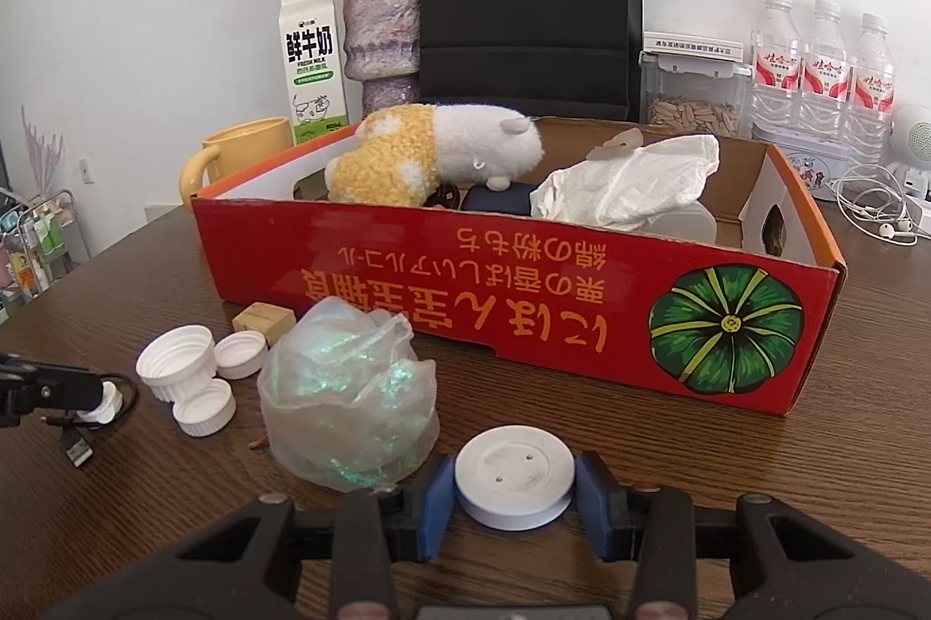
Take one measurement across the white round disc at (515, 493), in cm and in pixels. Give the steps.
Actual size ≈ 3.1 cm
Edges: (515, 425), (515, 531)
Size in the image = 531 − 425 = 106 px
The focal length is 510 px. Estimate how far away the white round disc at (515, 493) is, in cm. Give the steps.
Depth = focal length × actual size / size in the image = 510 × 3.1 / 106 = 14.9 cm
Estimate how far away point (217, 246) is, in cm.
25.3
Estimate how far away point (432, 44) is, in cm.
52.4
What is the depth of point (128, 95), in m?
0.87
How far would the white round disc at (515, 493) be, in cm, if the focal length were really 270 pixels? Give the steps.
Depth = focal length × actual size / size in the image = 270 × 3.1 / 106 = 7.9 cm
